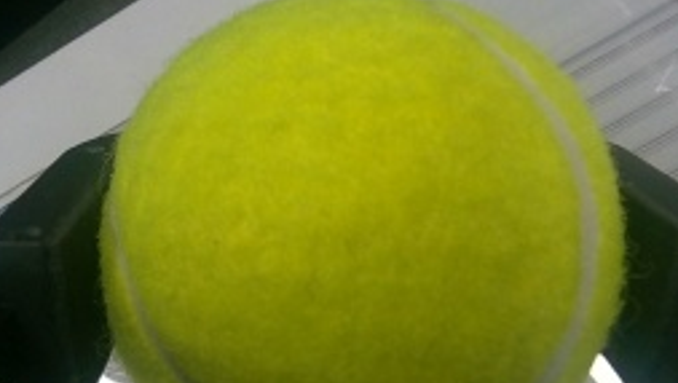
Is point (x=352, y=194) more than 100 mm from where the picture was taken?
no
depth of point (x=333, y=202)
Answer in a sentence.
The camera is 62 mm from point (x=333, y=202).
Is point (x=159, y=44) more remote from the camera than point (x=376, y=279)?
yes
